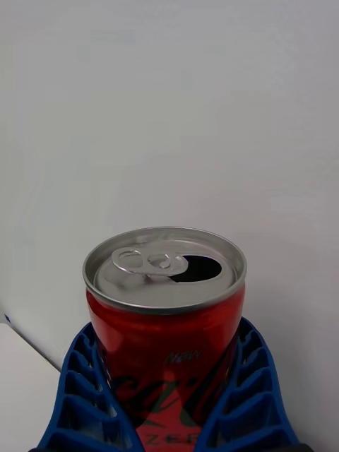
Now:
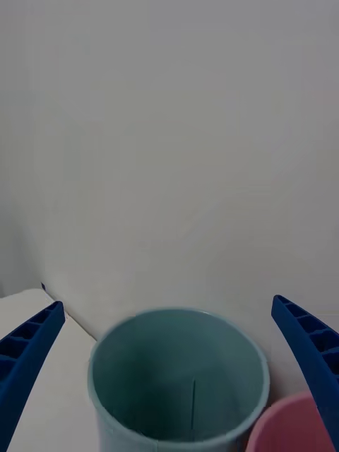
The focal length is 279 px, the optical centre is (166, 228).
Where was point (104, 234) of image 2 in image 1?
[57, 264]
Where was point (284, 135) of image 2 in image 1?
[306, 113]
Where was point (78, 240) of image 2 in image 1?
[30, 270]
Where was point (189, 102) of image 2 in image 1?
[134, 72]
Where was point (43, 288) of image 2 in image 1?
[7, 320]
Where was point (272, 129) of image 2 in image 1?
[281, 104]
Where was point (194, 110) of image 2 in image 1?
[143, 85]
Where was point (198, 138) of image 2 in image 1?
[156, 130]
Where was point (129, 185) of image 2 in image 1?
[73, 203]
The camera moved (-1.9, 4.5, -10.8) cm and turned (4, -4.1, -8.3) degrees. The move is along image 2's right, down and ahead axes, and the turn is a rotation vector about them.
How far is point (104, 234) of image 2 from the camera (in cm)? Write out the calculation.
Same point in image 1: (57, 264)
Lens distortion: small
Corrected for the turn = (57, 264) rotated by (-4, 4.1, 8.3) degrees = (73, 268)
Disparity in y = 268 - 234 = 34 px
Pixels from centre = 268 - 228 = 40 px
Depth = (focal length * move down - pixels from centre * move ahead) / disparity = (279 * 4.5 - 40 * (-10.8)) / 34 = (1255.5 - (-432)) / 34 = 1687.5 / 34 = 49.6 cm
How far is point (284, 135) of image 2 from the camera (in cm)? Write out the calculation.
Same point in image 1: (306, 113)
Lens distortion: small
Corrected for the turn = (306, 113) rotated by (-4, 4.1, 8.3) degrees = (342, 154)
Disparity in x = 342 - 284 = 58 px
Pixels from centre = 342 - 166 = 176 px
Depth = (focal length * move right - pixels from centre * move ahead) / disparity = (279 * (-1.9) - 176 * (-10.8)) / 58 = (-530.1 - (-1900.8)) / 58 = 1370.7 / 58 = 23.6 cm
